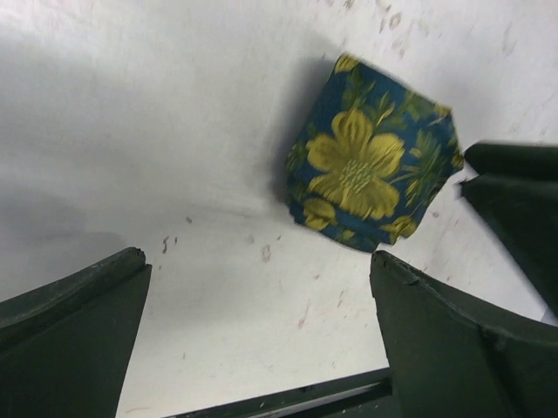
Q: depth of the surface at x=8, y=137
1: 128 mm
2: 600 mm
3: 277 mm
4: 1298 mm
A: 1
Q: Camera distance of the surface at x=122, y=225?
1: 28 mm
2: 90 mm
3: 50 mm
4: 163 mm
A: 4
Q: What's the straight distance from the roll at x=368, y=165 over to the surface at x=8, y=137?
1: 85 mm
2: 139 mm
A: 2
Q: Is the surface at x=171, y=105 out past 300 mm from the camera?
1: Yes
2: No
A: 2
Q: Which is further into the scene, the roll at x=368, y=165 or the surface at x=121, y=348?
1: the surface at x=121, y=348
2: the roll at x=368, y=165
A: 2
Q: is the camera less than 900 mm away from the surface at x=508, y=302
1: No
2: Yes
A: 2
